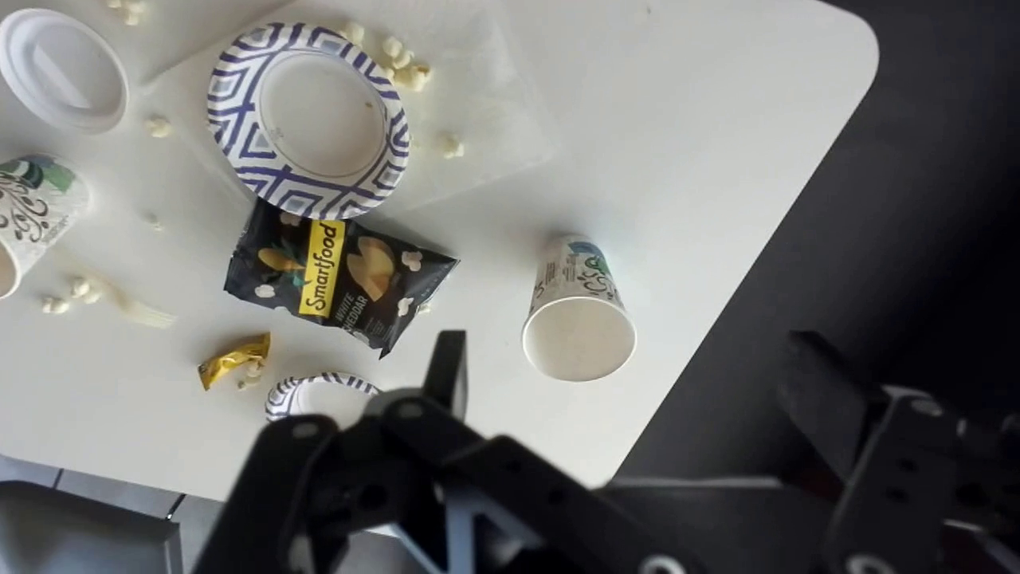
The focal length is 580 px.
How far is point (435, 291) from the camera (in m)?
0.551
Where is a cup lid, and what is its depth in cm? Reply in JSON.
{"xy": [61, 68], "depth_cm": 45.4}
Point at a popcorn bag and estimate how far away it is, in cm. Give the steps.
Location: (352, 280)
Endpoints: (242, 235), (417, 308)
Apparent size = √((417 − 242)² + (308 − 235)²) = 190 px
Real size ≈ 16.0 cm
Depth = focal length × real size ÷ apparent size = 580 × 16.0 ÷ 190 = 48.8 cm
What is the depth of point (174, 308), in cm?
59.1
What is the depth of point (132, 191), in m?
0.514
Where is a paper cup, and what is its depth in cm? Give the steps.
Location: (578, 336)
Endpoints: (544, 257), (595, 378)
Apparent size = √((595 − 544)² + (378 − 257)²) = 131 px
Real size ≈ 11.2 cm
Depth = focal length × real size ÷ apparent size = 580 × 11.2 ÷ 131 = 49.6 cm
